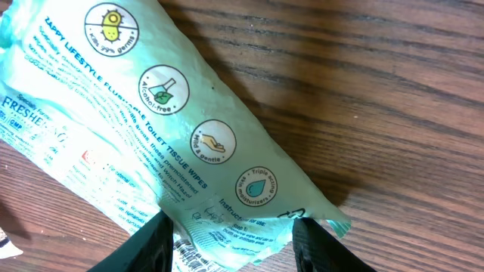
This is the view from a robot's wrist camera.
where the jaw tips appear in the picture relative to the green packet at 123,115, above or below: Below.
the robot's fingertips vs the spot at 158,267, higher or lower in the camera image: Higher.
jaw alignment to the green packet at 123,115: 1 inch to the left and 2 inches up.
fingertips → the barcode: 1 inch.
